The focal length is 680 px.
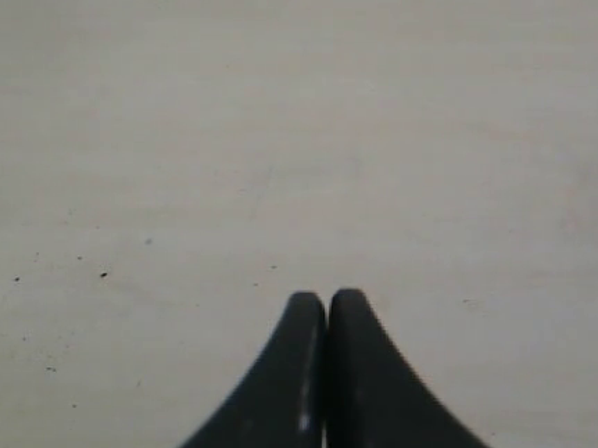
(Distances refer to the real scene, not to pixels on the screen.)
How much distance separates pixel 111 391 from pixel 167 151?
191mm

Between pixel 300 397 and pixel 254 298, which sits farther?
pixel 254 298

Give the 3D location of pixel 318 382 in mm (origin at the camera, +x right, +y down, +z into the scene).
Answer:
(3, 21, 92)

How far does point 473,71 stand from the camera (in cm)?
52.4

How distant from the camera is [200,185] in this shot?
44.4cm

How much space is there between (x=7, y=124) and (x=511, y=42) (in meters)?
0.403

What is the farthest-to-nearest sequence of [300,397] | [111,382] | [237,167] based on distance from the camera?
[237,167], [111,382], [300,397]

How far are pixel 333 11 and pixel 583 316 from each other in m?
0.394

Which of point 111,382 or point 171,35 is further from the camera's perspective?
point 171,35

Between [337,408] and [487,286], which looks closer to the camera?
[337,408]

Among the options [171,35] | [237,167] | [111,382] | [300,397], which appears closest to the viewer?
[300,397]

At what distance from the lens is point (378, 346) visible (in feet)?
0.319

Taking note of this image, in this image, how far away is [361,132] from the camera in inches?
18.62

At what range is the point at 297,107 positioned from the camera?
50.4 centimetres

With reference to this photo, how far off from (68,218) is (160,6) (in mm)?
315

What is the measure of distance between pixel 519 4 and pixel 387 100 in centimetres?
20.7

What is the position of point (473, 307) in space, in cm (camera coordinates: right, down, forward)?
(8.9, 4.2, 34.9)

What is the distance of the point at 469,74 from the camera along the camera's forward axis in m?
0.521

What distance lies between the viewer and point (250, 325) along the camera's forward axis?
354 millimetres

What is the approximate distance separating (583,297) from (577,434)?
79mm

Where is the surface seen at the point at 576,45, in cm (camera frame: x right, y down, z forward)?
(22.7, -14.6, 54.3)

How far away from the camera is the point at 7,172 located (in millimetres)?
472

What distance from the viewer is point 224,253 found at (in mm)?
395
